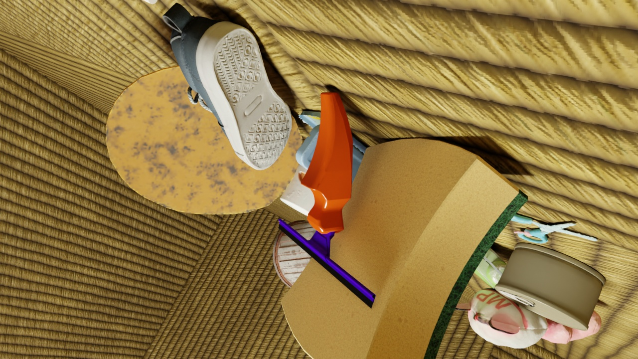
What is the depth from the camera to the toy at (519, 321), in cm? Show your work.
Edges: (456, 306), (589, 335)
Real span across the view ≈ 22.9 cm
Span in pixels = √((589 − 456)² + (335 − 306)²) = 136 px
Focal length ≈ 460 px
Depth = focal length × real span ÷ span in pixels = 460 × 22.9 ÷ 136 = 77.5 cm
